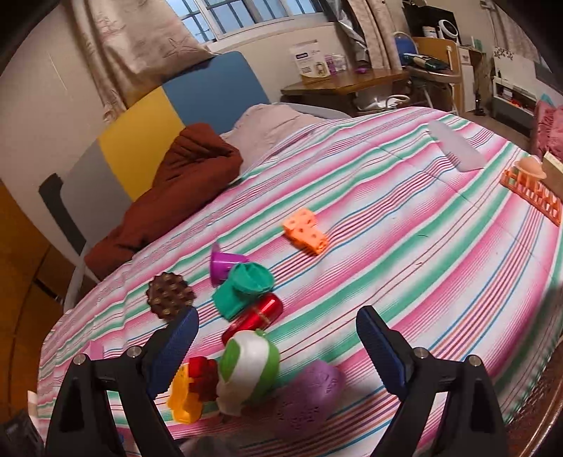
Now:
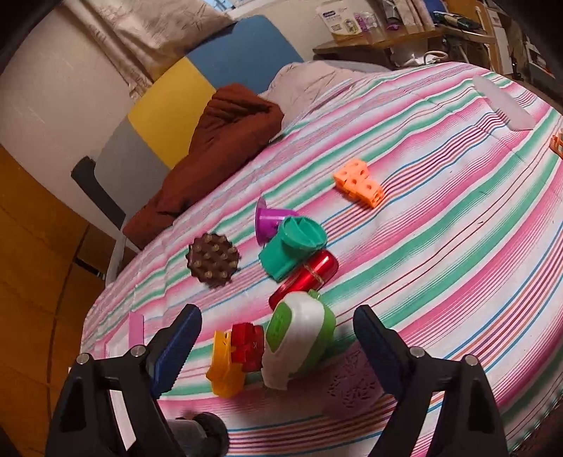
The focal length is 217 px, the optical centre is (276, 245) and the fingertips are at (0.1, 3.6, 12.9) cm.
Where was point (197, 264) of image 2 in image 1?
[157, 301]
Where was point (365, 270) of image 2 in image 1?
[308, 311]
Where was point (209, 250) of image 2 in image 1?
[167, 289]
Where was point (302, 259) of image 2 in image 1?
[251, 301]
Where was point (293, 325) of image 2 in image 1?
[242, 360]
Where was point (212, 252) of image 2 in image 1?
[169, 291]
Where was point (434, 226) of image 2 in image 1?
[375, 268]
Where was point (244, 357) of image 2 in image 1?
[200, 388]
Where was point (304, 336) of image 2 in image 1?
[252, 369]
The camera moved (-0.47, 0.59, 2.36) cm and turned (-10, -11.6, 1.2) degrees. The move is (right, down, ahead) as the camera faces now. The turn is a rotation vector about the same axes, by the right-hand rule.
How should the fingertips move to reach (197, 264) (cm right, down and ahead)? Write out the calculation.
In image 1: (157, 301)
Lens distortion: too large to triangulate
Depth ≈ 23.9 cm
Right of the camera ≈ -9.2 cm
Down from the camera ≈ 2.2 cm
From the fingertips = (right, down, depth) − fingertips = (-9.2, 2.2, 23.9) − (0.1, 3.6, 12.9) = (-9.3, -1.4, 11.0) cm
If I closed now, would that point be between the fingertips? no
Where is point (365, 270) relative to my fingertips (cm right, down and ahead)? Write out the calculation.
In image 1: (308, 311)
Lens distortion: too large to triangulate
Depth ≈ 18.1 cm
Right of the camera ≈ 7.9 cm
Down from the camera ≈ 2.2 cm
From the fingertips = (right, down, depth) − fingertips = (7.9, 2.2, 18.1) − (0.1, 3.6, 12.9) = (7.8, -1.4, 5.2) cm
If I closed now, would that point be between the fingertips? no
